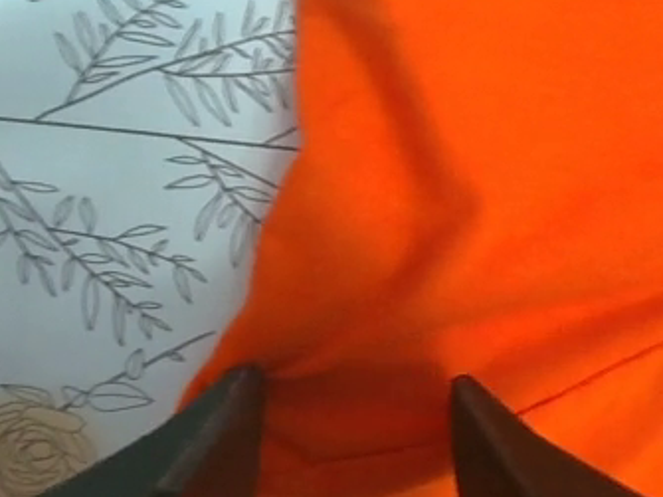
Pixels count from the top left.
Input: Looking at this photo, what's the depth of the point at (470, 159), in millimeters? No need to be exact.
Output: 142mm
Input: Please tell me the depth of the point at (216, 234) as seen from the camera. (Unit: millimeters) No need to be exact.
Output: 146mm
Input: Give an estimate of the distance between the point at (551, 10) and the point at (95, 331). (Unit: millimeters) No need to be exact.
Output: 103mm
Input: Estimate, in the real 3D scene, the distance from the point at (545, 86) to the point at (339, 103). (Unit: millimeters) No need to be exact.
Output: 38mm
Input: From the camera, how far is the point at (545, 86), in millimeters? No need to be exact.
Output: 142mm
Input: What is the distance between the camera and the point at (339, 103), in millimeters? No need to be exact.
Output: 141mm
